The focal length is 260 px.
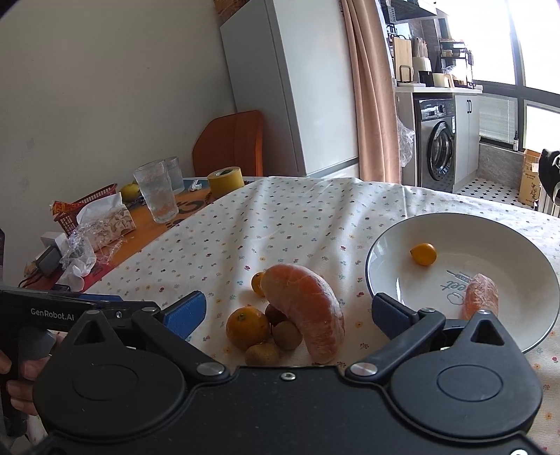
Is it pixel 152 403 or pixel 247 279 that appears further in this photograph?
pixel 247 279

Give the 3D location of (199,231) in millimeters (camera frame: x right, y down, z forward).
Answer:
(-151, 1, 429)

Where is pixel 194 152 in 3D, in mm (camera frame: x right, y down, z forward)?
(-491, -417, 1276)

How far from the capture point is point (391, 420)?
37mm

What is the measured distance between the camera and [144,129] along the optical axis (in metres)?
1.092

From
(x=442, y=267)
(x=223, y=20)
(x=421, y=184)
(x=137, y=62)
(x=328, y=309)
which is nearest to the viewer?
(x=328, y=309)

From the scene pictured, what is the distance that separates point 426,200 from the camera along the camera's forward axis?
0.395 m

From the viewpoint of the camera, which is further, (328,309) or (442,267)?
(442,267)

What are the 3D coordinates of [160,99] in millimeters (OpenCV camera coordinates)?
(-643, -664, 1084)

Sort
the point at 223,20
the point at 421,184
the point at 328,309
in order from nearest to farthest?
the point at 328,309, the point at 223,20, the point at 421,184

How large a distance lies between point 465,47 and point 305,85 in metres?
2.119

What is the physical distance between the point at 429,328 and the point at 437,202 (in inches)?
14.94

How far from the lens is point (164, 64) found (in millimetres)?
1022

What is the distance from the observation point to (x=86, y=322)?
0.211ft

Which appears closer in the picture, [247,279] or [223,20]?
[247,279]

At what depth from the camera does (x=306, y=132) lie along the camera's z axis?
0.989 meters

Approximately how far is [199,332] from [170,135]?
1.224 meters

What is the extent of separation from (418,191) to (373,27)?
3.315ft

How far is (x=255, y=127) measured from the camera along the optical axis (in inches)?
42.36

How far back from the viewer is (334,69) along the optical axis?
0.955m

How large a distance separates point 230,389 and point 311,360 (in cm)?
16.7

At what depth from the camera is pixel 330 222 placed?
1.259ft

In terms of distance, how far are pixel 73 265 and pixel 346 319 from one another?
480 millimetres
